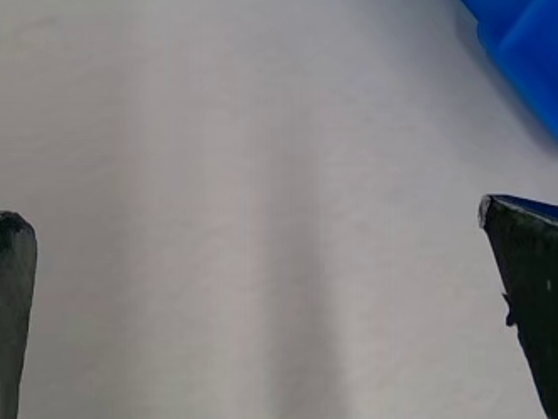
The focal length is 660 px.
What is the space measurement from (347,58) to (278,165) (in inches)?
1.72

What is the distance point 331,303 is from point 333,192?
1.30 inches

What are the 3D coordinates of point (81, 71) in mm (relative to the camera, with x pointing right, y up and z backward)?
(-62, 43, -200)

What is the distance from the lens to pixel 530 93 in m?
0.20

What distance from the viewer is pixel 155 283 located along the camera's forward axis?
0.608 ft

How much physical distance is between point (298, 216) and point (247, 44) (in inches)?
2.30

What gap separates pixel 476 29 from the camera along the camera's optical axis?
21.7 centimetres

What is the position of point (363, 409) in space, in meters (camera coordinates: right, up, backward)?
(0.022, -0.053, -0.182)

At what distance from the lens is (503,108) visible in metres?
0.21

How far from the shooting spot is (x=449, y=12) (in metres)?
0.22

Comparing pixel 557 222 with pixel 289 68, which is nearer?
pixel 557 222

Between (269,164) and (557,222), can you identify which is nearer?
(557,222)

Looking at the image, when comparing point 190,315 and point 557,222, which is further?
point 190,315

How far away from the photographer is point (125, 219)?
7.45 inches

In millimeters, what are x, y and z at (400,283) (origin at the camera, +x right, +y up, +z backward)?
(34, -21, -194)

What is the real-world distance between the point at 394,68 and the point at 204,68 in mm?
61

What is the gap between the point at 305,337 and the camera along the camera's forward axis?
186mm

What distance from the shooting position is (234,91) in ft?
0.67

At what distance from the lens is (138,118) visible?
0.20 metres

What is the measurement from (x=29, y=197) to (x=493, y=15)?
0.503ft

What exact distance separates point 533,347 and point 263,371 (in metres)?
0.10
